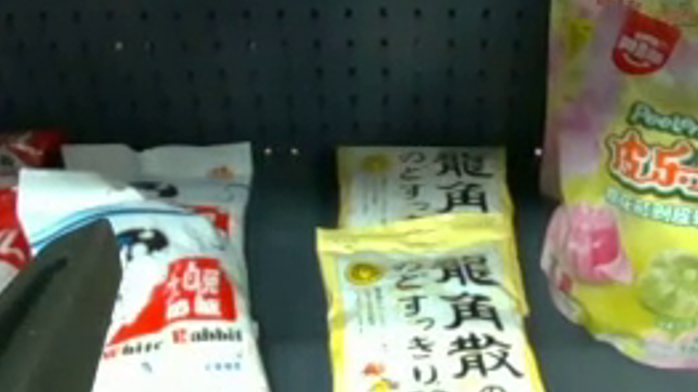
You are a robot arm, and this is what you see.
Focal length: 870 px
The point at (313, 230) has a depth from the camera of 54.2cm.
The point at (632, 257) has a depth from the camera of 44.2cm.
The point at (206, 276) has a depth from the camera of 45.6cm.
The point at (632, 52) has a depth from the camera of 43.8cm.
The point at (214, 124) has a depth from the camera of 58.6cm.
